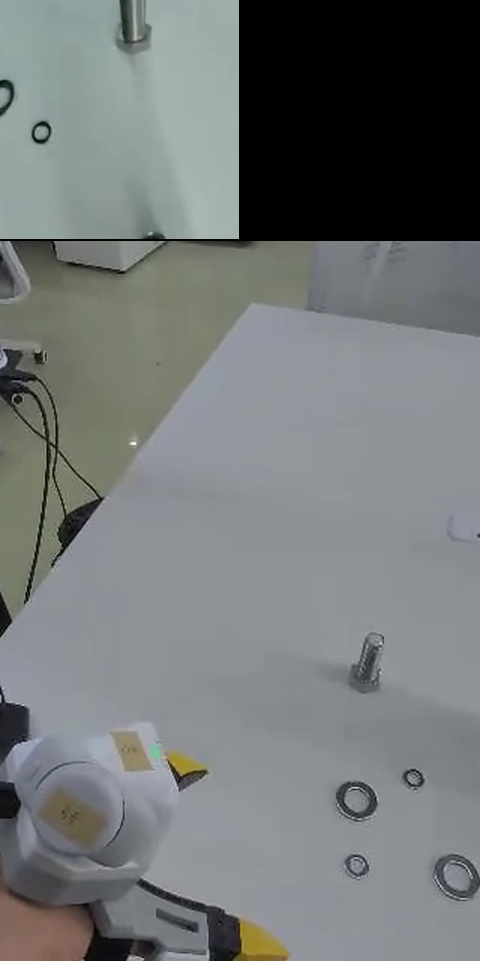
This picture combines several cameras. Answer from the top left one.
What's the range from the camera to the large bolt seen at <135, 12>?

17.9 cm from the camera.

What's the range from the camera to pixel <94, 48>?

22.3 cm from the camera.

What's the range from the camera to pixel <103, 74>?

21.3 cm from the camera.

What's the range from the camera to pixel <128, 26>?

19.5 cm from the camera.

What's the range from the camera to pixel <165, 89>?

20.4 cm from the camera.

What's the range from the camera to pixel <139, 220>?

17.2 cm from the camera.

